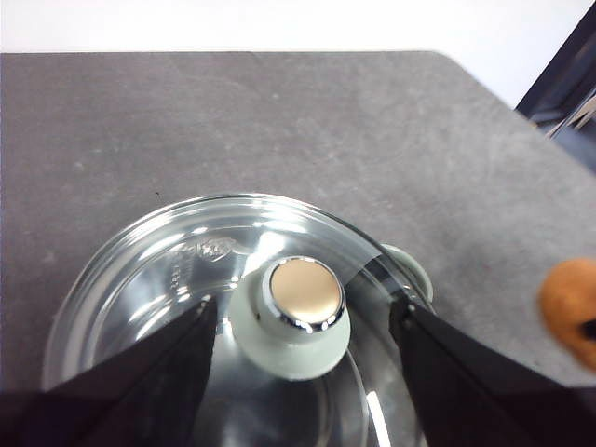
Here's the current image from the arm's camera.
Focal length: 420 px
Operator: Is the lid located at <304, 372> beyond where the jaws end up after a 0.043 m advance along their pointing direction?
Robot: yes
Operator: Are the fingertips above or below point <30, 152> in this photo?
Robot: below
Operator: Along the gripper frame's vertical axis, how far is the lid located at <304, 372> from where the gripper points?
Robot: down 0.076 m
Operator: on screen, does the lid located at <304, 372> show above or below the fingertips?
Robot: below
